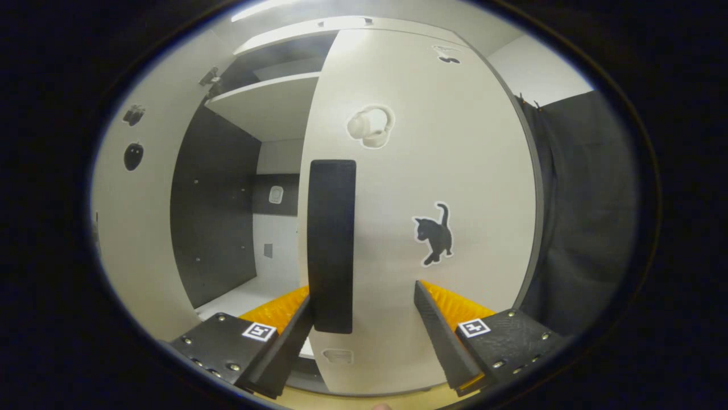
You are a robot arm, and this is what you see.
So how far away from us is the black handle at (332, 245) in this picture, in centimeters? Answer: 10.6 centimeters
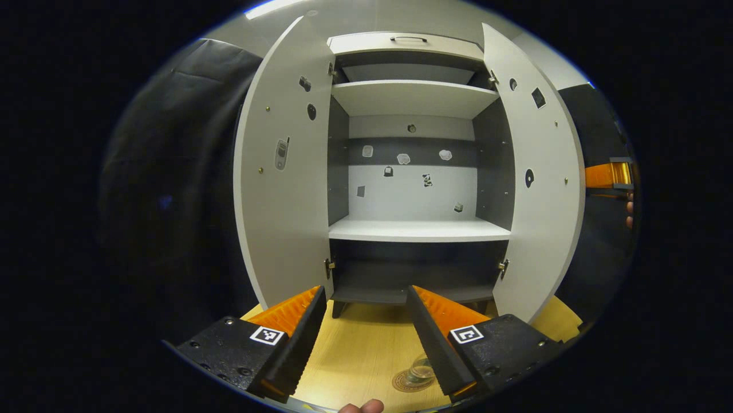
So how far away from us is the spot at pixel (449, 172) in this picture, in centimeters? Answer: 60.5 centimeters
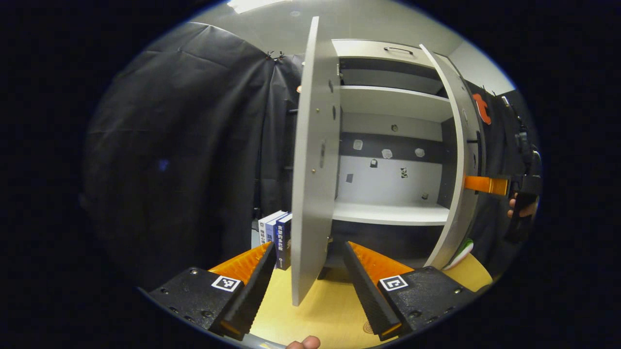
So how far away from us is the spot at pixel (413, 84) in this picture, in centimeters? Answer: 44.8 centimeters
